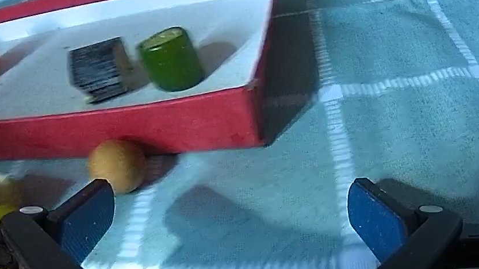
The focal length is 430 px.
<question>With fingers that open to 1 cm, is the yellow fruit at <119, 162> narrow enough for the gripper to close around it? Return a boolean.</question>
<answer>False</answer>
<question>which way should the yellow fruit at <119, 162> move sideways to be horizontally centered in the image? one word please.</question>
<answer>Right</answer>
